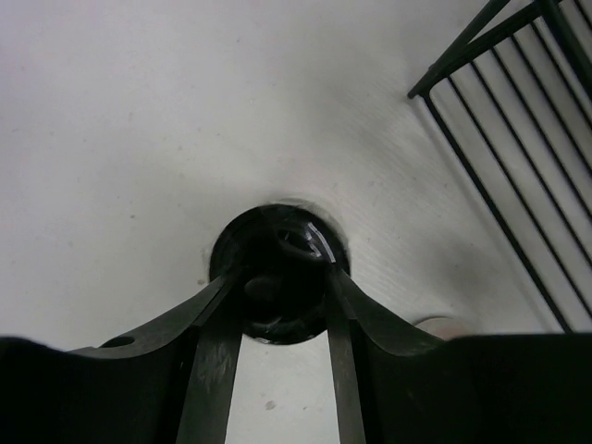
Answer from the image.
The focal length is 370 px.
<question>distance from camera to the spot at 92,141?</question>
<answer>0.270 metres</answer>
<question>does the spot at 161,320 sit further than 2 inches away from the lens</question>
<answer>yes</answer>
